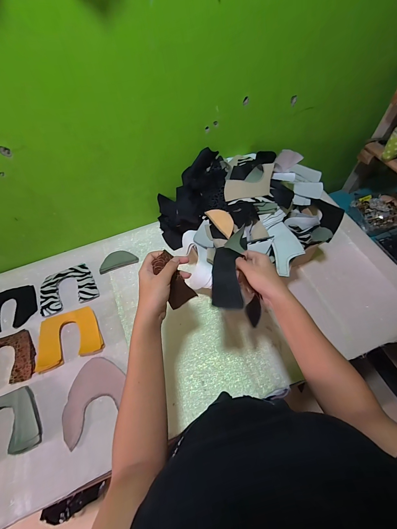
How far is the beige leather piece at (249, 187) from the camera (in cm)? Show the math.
Edge pixels: (224, 187), (271, 179)
Physical size ≈ 12.4 cm
Apparent size = √((271 - 224)² + (187 - 179)²) = 48 px
Focal length ≈ 240 px
Distance = focal length · physical size / apparent size = 240 · 12.4 / 48 = 62.0 cm
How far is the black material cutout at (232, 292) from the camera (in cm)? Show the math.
Edge pixels: (218, 248), (255, 327)
Physical size ≈ 14.9 cm
Apparent size = √((255 - 218)² + (327 - 248)²) = 87 px
Distance = focal length · physical size / apparent size = 240 · 14.9 / 87 = 41.1 cm
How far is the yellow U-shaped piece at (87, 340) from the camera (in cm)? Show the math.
Edge pixels: (35, 360), (102, 338)
Physical size ≈ 18.0 cm
Apparent size = √((102 - 35)² + (360 - 338)²) = 71 px
Distance = focal length · physical size / apparent size = 240 · 18.0 / 71 = 60.8 cm
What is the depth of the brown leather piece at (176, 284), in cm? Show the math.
Edge pixels: (157, 257), (186, 302)
Physical size ≈ 9.6 cm
Apparent size = √((186 - 157)² + (302 - 257)²) = 54 px
Distance = focal length · physical size / apparent size = 240 · 9.6 / 54 = 42.7 cm
